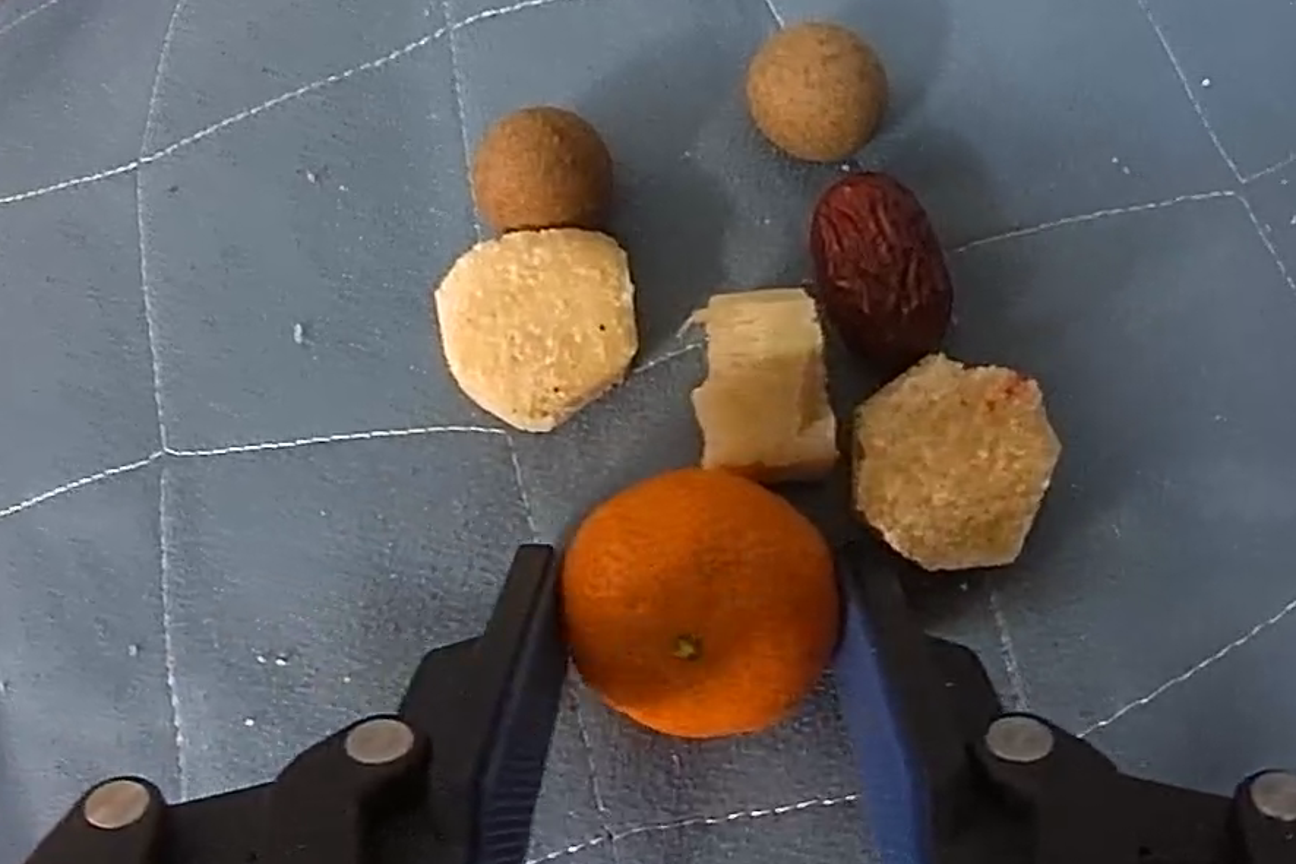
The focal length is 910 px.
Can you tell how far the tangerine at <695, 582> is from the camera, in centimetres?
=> About 10.2 centimetres
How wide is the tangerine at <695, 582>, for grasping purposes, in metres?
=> About 0.033 metres
